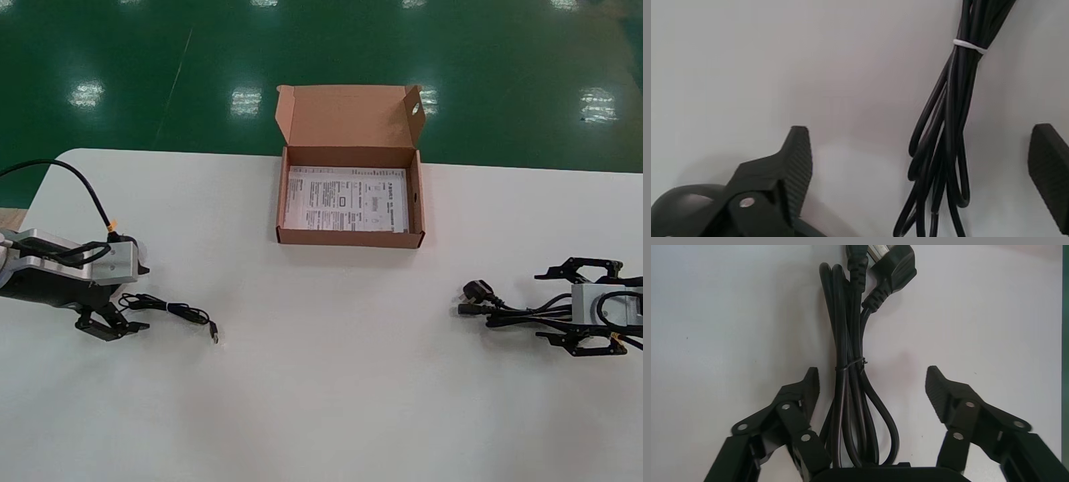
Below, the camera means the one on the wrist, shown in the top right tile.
The surface at <914, 89> sits 6.7 inches from the camera.
As far as I can tell, the surface at <1037, 132> is 5.7 inches from the camera.
The estimated depth of the surface at <942, 103> from the camera is 6.3 inches.
The actual distance between the surface at <905, 175> and the surface at <942, 103> is close to 1.5 inches.
Seen from the camera, the surface at <805, 64> lies at a depth of 7.2 inches.
Between the surface at <786, 100> and the surface at <1014, 123>, the object deeper in the scene is the surface at <786, 100>.
The estimated depth of the surface at <905, 175> from the camera is 6.9 inches.
Measured in 3D, the distance from the surface at <914, 89> to the surface at <805, 64> is 2.0 inches.
